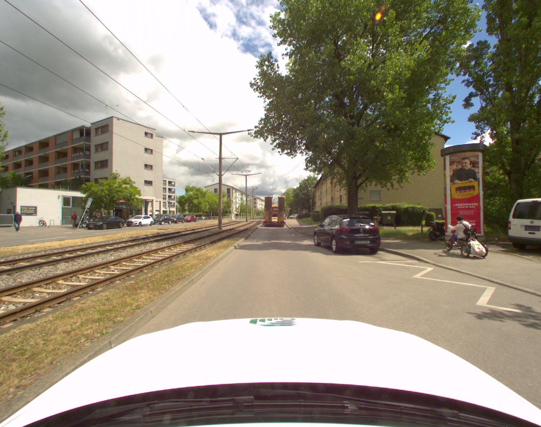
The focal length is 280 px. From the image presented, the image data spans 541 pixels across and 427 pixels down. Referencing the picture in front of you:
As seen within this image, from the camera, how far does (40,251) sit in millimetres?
11461

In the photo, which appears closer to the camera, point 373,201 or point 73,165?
point 373,201

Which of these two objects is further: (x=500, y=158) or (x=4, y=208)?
(x=4, y=208)

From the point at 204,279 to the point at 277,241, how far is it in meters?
9.23

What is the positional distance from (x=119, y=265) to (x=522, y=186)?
699 inches

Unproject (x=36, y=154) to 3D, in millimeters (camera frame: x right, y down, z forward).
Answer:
(-45796, -11437, 54975)

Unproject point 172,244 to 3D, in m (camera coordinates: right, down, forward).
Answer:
(-5.30, 1.69, 15.29)

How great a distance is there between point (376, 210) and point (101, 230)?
28.4 metres

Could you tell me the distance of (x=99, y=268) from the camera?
338 inches

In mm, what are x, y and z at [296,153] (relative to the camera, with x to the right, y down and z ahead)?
(1948, -4470, 21382)

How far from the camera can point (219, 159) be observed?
2842 cm

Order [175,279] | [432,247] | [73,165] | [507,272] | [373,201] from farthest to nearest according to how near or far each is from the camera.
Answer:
[73,165]
[373,201]
[432,247]
[507,272]
[175,279]

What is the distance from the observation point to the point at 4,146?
114ft

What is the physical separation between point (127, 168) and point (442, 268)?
47982mm

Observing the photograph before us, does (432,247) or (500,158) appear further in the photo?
(500,158)

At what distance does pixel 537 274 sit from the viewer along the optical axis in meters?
6.65

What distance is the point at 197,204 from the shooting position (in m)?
62.6

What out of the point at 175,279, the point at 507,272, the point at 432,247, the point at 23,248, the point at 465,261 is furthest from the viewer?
the point at 23,248

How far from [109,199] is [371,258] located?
113 feet

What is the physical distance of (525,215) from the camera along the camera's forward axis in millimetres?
10559

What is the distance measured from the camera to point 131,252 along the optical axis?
475 inches

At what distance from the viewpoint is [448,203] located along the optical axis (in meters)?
12.4

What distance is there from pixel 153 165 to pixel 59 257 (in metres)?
41.7
